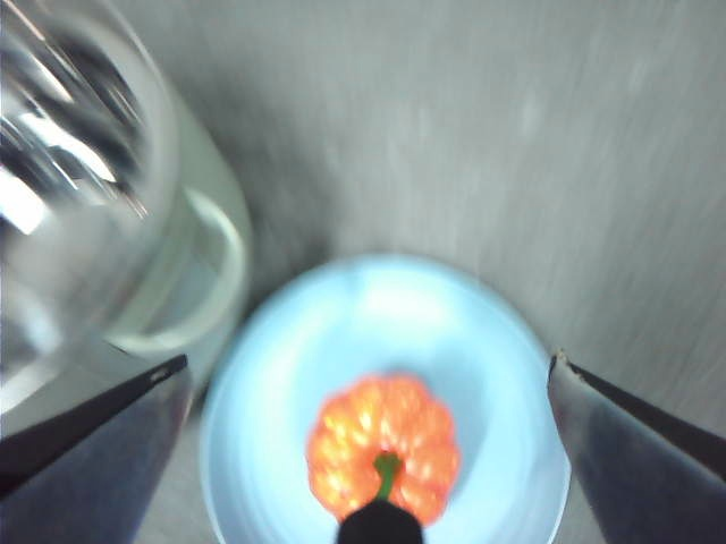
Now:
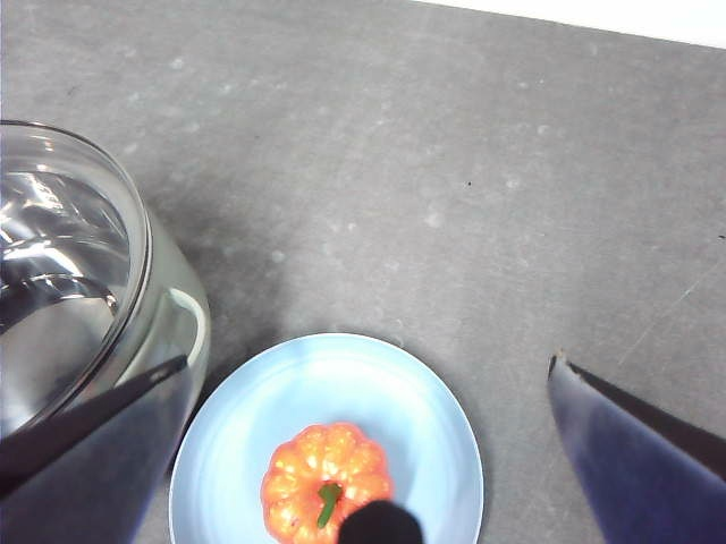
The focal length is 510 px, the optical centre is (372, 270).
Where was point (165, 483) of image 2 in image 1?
[197, 420]
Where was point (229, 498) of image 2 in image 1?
[270, 441]
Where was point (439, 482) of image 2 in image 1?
[515, 449]
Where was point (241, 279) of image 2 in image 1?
[287, 185]
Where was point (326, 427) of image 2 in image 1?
[385, 385]
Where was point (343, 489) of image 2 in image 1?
[403, 462]
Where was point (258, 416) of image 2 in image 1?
[304, 351]
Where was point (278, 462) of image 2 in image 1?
[327, 420]
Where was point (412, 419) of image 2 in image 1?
[487, 372]
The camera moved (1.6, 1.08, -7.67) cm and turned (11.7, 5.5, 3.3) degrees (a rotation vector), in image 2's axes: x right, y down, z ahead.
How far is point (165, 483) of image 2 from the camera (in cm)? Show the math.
Match in image 1: (197, 420)
Lens distortion: small
With the camera's turn undone = (197, 420) rotated by (-11.7, -5.5, -3.3) degrees = (134, 564)
Disparity in y = 564 − 483 = 81 px
Pixels from centre = 564 − 270 = 294 px
Depth = (focal length × move down − pixels from centre × move ahead) / disparity = (510 × 1.08 − 294 × (-7.67)) / 81 = (550.8 − (-2254.98)) / 81 = 2805.78 / 81 = 34.6 cm
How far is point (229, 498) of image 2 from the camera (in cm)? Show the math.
Match in image 1: (270, 441)
Lens distortion: small
With the camera's turn undone = (270, 441) rotated by (-11.7, -5.5, -3.3) degrees = (219, 582)
Disparity in y = 582 − 498 = 84 px
Pixels from centre = 582 − 270 = 312 px
Depth = (focal length × move down − pixels from centre × move ahead) / disparity = (510 × 1.08 − 312 × (-7.67)) / 84 = (550.8 − (-2393.04)) / 84 = 2943.84 / 84 = 35.0 cm
